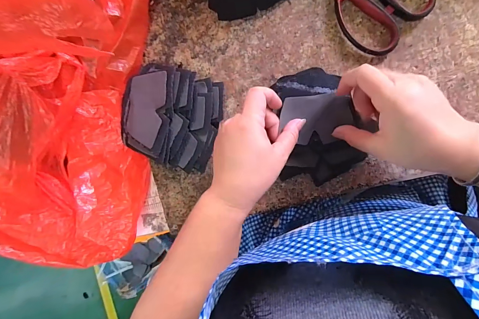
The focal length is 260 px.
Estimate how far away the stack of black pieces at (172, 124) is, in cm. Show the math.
Edge pixels: (121, 102), (217, 131)
Physical span ≈ 12.5 cm
Span in pixels = √((217 − 121)² + (131 − 102)²) = 100 px
Depth = focal length × physical span / span in pixels = 260 × 12.5 / 100 = 32.5 cm
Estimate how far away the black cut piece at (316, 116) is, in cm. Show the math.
Edge pixels: (278, 124), (353, 116)
Physical span ≈ 8.5 cm
Span in pixels = √((353 − 278)² + (124 − 116)²) = 75 px
Depth = focal length × physical span / span in pixels = 260 × 8.5 / 75 = 29.5 cm
